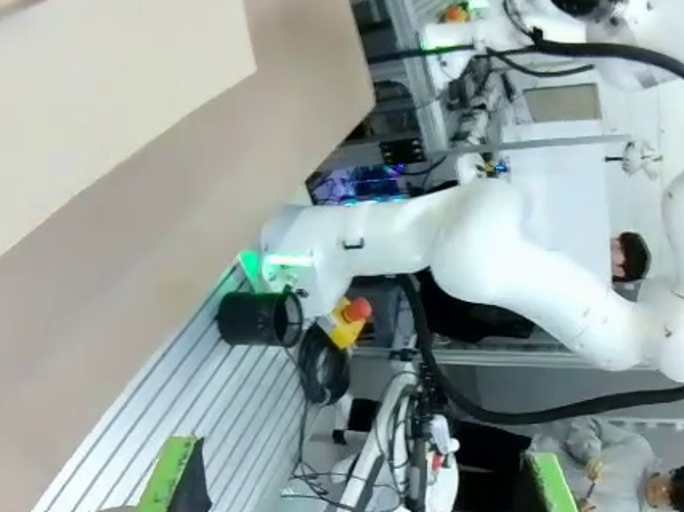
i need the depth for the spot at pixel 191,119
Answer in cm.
58.0 cm or so.
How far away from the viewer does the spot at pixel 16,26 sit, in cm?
It's roughly 28.4 cm from the lens.
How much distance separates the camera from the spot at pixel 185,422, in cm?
Depth: 75.5 cm.
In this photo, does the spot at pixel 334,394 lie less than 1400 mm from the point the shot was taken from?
yes
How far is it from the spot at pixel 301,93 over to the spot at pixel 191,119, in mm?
The distance is about 235 mm.
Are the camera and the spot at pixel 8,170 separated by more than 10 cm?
yes
